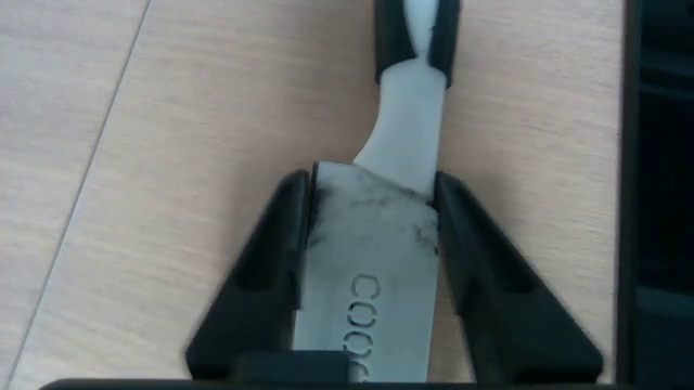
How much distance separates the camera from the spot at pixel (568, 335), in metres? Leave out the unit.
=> 0.071
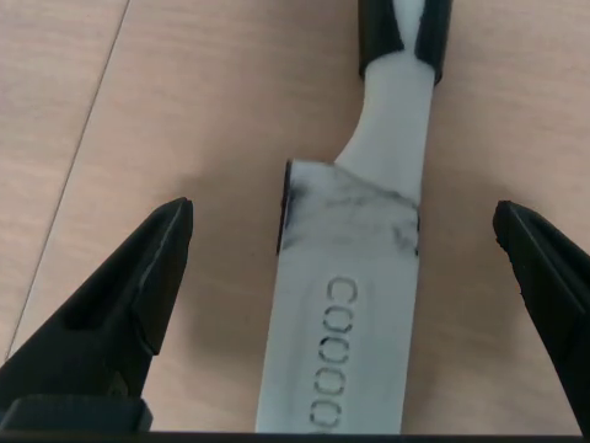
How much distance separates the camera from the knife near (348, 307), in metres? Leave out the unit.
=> 0.113
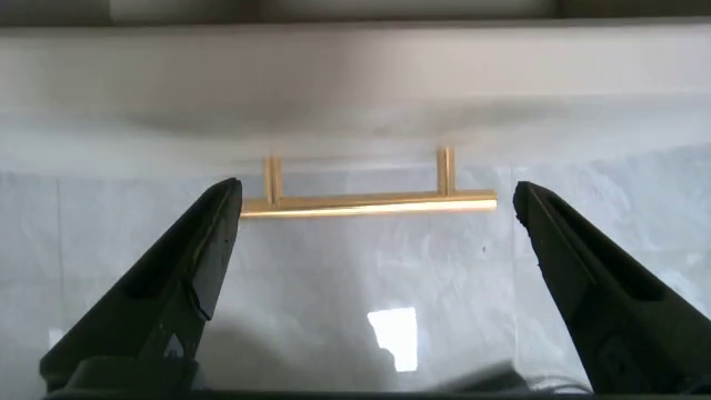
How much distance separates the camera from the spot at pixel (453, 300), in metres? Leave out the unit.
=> 0.613
